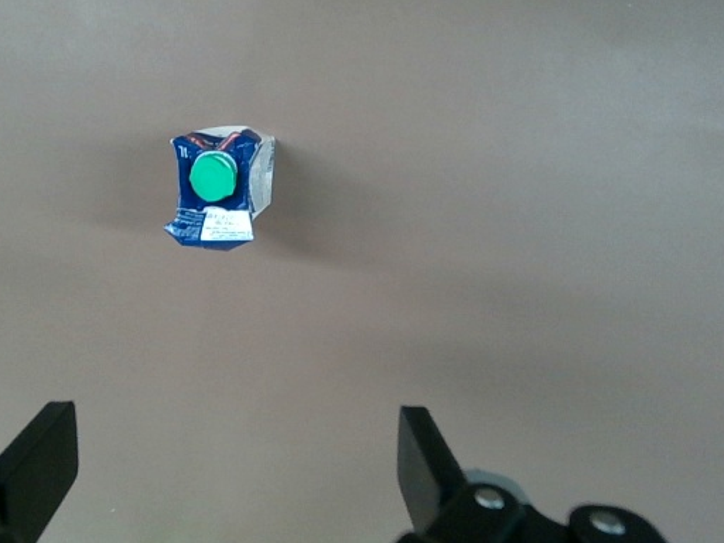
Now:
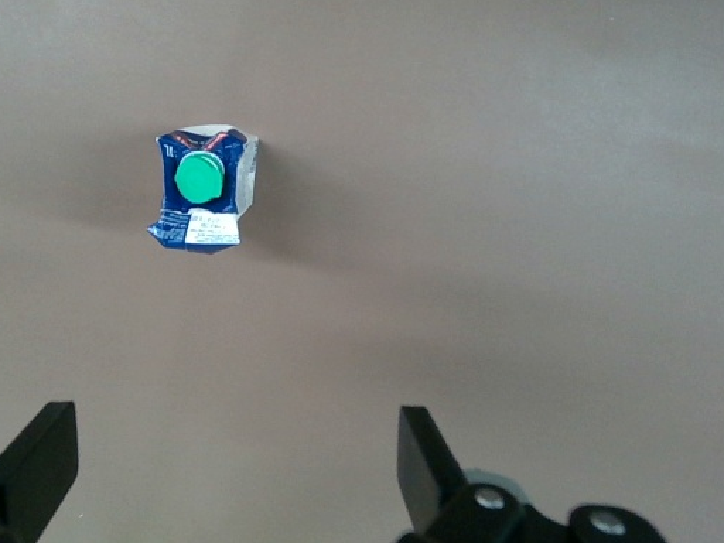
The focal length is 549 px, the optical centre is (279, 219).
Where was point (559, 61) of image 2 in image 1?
[576, 50]
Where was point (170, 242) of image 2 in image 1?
[186, 240]
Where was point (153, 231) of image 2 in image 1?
[169, 229]
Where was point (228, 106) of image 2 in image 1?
[243, 108]
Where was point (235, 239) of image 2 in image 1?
[249, 235]
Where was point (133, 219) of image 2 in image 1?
[152, 219]
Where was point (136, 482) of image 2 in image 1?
[164, 478]
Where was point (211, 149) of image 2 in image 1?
[224, 149]
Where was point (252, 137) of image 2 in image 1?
[267, 137]
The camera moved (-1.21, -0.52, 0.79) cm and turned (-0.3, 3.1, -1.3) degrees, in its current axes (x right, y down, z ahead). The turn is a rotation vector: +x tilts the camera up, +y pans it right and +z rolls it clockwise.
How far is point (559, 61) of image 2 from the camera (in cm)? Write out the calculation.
In image 1: (576, 50)
Lens distortion: small
Without the rotation = (576, 50) rotated by (0.3, -3.1, 1.3) degrees = (543, 58)
Shift in x = 543 − 559 = -16 px
Pixels from centre = 543 − 279 = 264 px
Depth = (focal length × move right − pixels from centre × move ahead) / shift = (549 × (-1.21) − 264 × 0.79) / (-16) = (-664.29 − 208.56) / (-16) = -872.85 / (-16) = 54.6 cm
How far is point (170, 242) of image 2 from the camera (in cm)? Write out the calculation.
In image 1: (186, 240)
Lens distortion: small
Without the rotation = (186, 240) rotated by (0.3, -3.1, 1.3) degrees = (155, 235)
Shift in x = 155 − 170 = -15 px
Pixels from centre = 155 − 279 = -124 px
Depth = (focal length × move right − pixels from centre × move ahead) / shift = (549 × (-1.21) − (-124) × 0.79) / (-15) = (-664.29 − (-97.96)) / (-15) = -566.33 / (-15) = 37.8 cm
